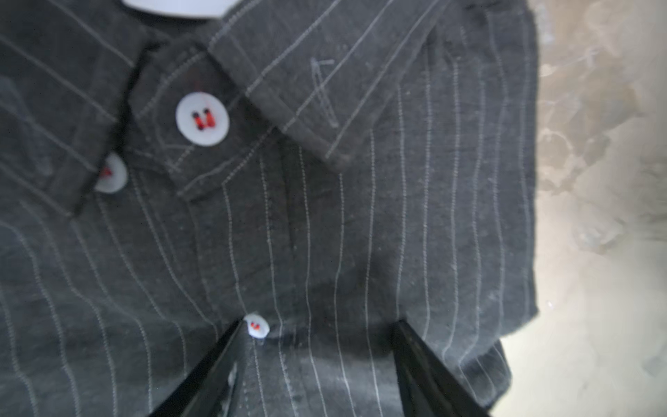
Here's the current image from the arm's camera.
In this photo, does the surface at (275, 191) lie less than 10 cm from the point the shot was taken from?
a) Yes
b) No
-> a
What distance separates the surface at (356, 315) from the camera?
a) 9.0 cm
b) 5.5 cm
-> a
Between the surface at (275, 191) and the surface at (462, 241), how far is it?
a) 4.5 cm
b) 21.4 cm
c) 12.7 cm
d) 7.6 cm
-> d
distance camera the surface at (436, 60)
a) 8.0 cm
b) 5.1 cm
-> a
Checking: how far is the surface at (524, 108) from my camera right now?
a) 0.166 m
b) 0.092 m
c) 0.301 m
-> b
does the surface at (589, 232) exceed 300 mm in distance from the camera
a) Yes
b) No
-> b
